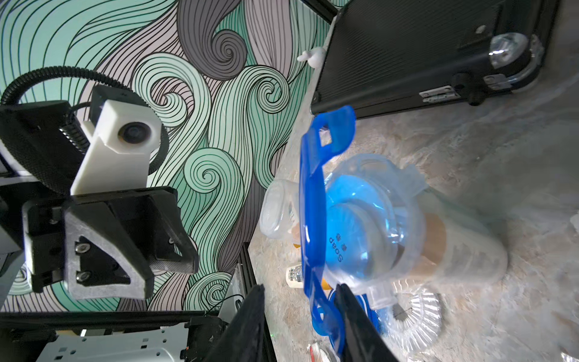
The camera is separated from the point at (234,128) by 60.8 cm.
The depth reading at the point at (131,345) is 34.2 cm.
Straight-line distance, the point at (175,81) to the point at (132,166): 45.1 cm.
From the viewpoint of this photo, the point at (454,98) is 21.1 cm away.
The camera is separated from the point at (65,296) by 55.9 cm.
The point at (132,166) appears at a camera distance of 17.0 cm.
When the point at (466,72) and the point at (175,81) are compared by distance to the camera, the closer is the point at (466,72).
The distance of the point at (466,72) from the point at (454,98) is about 3.9 cm.
